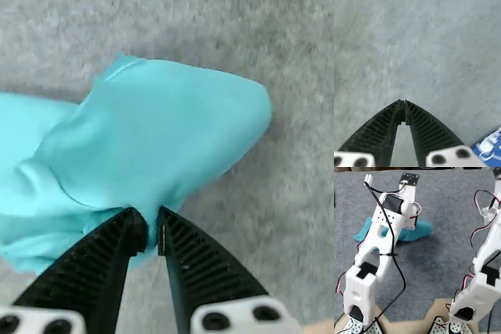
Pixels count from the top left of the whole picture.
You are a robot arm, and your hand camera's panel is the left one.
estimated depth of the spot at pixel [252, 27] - 0.247 m.
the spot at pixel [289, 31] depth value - 0.250 m.
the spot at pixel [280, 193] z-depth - 0.265 m.
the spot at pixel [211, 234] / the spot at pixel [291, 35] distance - 0.170 m.
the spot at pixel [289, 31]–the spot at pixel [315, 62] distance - 0.032 m.
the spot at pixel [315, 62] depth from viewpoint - 0.255 m.
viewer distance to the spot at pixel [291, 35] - 0.250 m.
